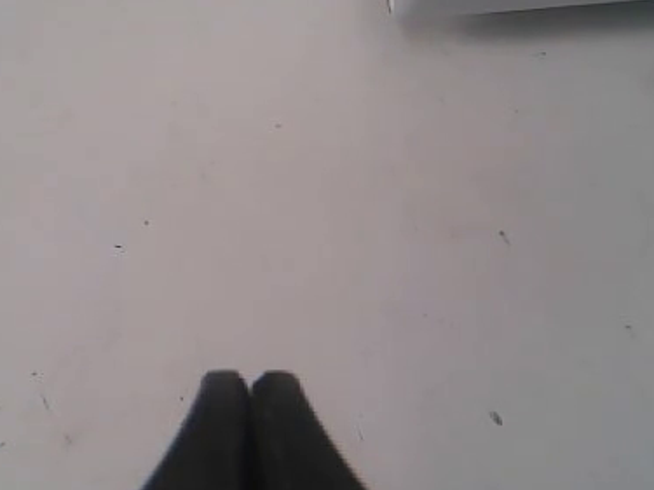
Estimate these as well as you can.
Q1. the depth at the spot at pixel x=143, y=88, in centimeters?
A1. 39

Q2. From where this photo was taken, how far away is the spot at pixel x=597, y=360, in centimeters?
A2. 28

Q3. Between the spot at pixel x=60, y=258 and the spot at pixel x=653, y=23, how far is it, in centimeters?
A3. 30

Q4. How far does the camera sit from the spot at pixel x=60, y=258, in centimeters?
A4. 30

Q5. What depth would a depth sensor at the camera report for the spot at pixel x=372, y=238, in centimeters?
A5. 31

